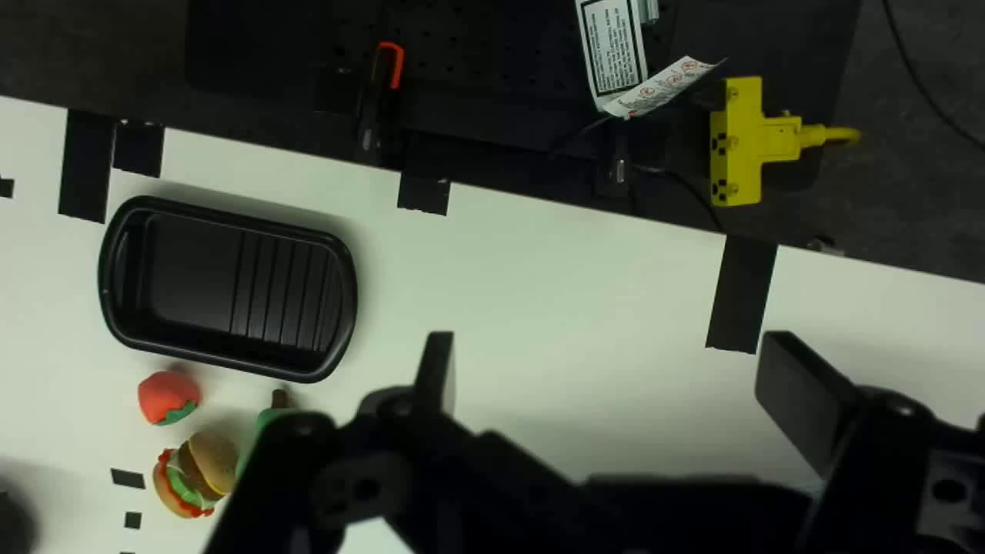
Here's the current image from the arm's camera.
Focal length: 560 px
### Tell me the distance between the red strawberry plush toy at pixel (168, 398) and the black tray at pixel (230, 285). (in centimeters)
12.3 cm

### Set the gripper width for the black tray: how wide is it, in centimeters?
15.1 cm

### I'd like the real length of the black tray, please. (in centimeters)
25.6 cm

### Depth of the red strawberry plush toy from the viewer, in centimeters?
55.4 cm

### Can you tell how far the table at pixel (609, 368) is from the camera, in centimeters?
57.3 cm

